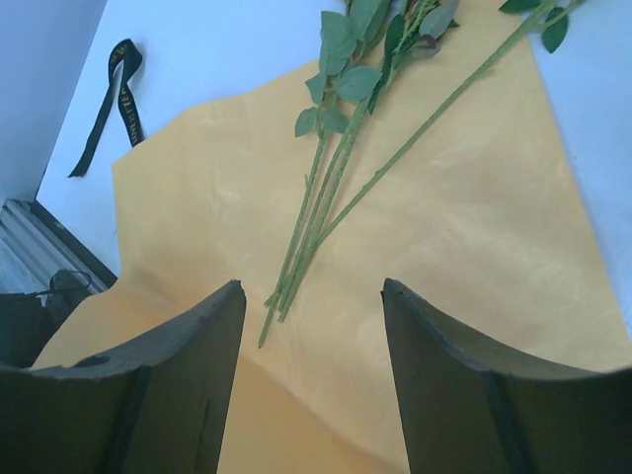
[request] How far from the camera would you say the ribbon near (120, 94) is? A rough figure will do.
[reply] Somewhere near 52 centimeters.
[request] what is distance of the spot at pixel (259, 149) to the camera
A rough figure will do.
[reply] 43 centimeters or so.
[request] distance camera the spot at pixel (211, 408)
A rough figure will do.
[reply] It's 10 centimeters away.
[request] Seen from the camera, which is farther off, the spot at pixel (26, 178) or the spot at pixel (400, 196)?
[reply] I'd go with the spot at pixel (26, 178).
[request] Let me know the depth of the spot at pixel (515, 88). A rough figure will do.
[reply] It's about 32 centimeters away.
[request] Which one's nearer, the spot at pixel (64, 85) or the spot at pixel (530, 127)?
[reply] The spot at pixel (530, 127) is closest.
